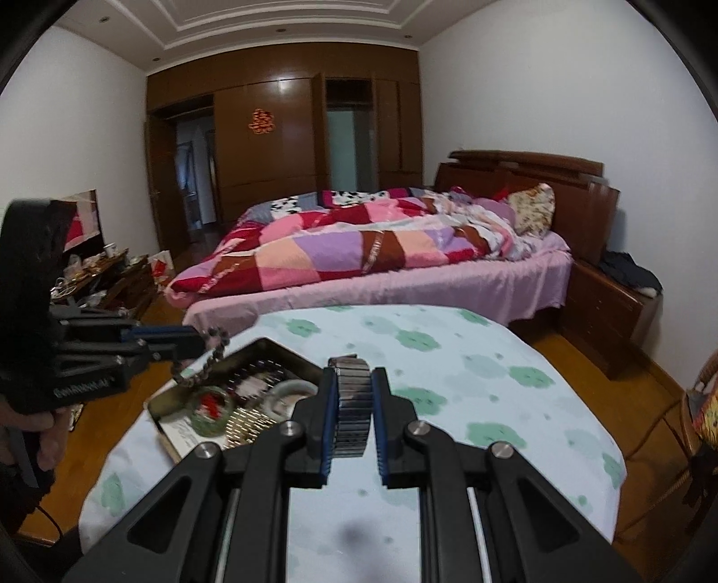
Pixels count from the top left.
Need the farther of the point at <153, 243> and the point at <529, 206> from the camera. point at <153, 243>
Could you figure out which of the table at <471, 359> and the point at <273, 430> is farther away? table at <471, 359>
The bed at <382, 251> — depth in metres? 1.038
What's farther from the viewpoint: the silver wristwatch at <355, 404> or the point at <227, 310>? point at <227, 310>
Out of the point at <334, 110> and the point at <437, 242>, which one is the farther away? point at <334, 110>
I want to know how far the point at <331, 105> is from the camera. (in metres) 3.079
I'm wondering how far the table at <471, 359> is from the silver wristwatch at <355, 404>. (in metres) 0.305
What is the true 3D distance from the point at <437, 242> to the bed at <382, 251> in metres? 0.287
